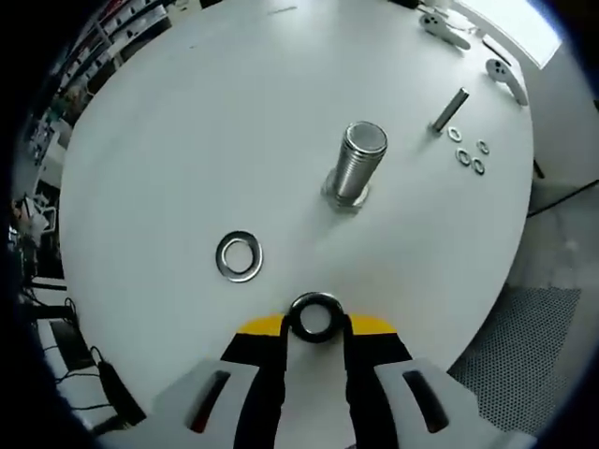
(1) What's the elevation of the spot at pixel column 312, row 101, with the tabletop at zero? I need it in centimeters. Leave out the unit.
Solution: 0.0
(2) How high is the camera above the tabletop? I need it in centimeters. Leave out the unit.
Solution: 13.3
